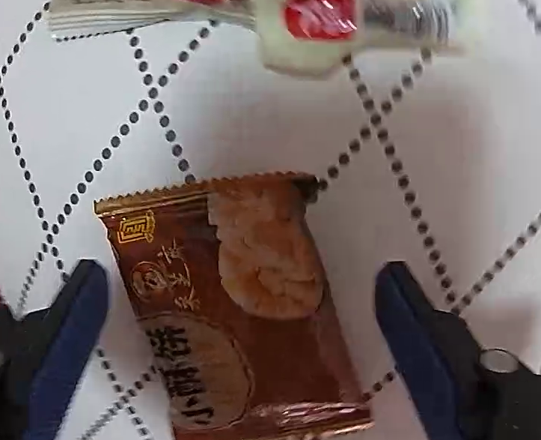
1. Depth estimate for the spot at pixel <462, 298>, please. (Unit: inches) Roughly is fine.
4 in
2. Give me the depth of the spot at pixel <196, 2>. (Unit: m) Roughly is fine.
0.12 m
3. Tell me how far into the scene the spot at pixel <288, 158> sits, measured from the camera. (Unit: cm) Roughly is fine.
12 cm
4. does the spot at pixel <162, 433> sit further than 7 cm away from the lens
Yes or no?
yes
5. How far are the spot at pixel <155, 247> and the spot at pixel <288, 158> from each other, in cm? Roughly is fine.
4 cm
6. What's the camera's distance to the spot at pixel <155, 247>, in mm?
121 mm
